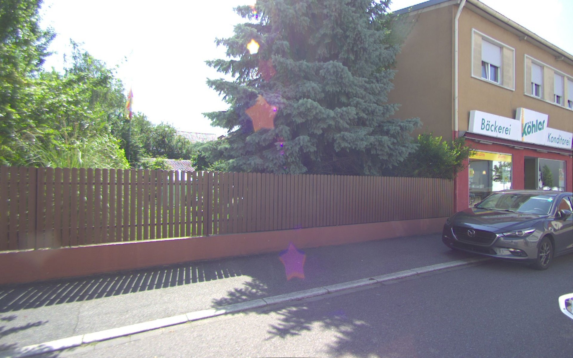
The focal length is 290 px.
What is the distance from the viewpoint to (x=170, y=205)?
538 cm

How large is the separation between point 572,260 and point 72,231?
9.46 m

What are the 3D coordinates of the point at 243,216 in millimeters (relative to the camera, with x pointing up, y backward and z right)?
(-713, -6111, -948)

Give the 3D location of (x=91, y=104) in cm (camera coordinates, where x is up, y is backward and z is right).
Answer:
(189, -756, -506)

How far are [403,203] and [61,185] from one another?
26.2 ft

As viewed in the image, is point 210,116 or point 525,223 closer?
point 525,223

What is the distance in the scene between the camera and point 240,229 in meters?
6.03

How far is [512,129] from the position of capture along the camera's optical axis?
11712 millimetres

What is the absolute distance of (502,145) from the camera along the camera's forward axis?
1169cm

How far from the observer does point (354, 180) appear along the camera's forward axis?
7594 mm

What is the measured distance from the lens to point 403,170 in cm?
915

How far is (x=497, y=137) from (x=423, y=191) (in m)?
4.74

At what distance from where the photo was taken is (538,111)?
13.4 meters

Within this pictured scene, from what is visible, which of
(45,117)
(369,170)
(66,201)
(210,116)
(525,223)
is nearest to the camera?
(45,117)

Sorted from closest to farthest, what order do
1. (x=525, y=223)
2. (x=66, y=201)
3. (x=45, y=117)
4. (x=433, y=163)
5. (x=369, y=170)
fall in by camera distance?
(x=45, y=117) < (x=66, y=201) < (x=525, y=223) < (x=369, y=170) < (x=433, y=163)

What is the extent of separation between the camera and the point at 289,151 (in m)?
6.31

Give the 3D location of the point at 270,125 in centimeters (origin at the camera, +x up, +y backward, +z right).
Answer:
(109, -602, -37)

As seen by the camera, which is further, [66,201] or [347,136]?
[347,136]

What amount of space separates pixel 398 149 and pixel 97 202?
6183 mm

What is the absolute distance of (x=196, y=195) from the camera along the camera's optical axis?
563cm

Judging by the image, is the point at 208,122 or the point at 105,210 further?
the point at 208,122

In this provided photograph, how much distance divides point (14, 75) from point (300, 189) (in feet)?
16.9

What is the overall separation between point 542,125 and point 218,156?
14394 mm
